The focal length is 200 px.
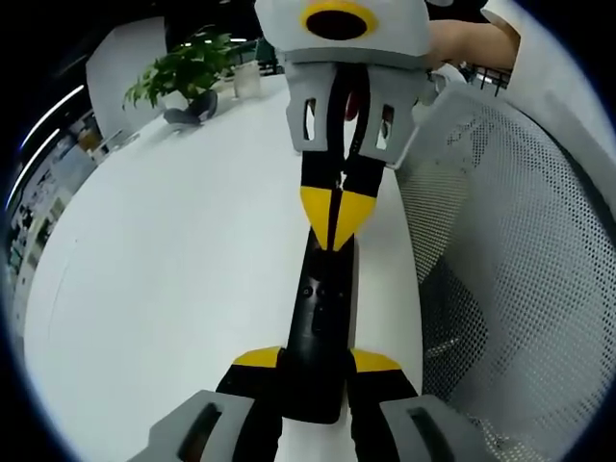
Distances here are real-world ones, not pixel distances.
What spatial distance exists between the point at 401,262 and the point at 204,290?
0.183m

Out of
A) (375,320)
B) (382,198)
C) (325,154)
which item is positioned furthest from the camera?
(382,198)

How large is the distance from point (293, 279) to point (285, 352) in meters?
0.062

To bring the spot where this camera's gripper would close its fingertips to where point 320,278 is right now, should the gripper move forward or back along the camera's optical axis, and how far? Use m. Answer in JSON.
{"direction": "forward", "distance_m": 0.033}

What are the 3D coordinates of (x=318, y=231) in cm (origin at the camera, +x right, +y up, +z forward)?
(0.0, 1.2, 15.3)

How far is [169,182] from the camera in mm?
259

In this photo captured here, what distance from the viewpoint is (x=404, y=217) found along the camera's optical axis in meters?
0.209

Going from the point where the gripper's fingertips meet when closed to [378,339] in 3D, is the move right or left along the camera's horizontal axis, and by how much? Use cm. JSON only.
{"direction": "right", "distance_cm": 4.8}

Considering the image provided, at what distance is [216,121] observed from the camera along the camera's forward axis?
40.7cm

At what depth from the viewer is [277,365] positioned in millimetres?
87

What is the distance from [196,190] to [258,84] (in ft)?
1.655

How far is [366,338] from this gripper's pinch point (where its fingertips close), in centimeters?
4.6

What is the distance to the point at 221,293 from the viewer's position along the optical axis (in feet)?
0.525

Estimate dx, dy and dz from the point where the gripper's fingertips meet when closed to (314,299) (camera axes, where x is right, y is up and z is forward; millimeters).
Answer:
(-1, 11, 25)

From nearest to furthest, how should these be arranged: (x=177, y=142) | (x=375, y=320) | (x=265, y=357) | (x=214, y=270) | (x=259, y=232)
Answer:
(x=265, y=357), (x=375, y=320), (x=214, y=270), (x=259, y=232), (x=177, y=142)

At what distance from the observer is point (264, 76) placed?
0.883 metres

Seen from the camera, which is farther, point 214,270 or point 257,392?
point 214,270

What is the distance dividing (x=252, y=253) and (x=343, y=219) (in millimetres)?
93

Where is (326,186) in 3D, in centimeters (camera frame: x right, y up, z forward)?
(0.5, 4.1, 13.1)

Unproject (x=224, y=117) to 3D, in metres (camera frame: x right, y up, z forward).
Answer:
(-0.249, 0.344, 0.417)

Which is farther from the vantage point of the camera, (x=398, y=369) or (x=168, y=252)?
(x=168, y=252)

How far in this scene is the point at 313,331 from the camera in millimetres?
136

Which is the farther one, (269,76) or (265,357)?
(269,76)

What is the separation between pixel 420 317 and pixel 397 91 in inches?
6.55

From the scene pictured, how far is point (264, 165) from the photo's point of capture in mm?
265

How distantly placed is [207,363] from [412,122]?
22.4cm

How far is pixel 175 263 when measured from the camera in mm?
175
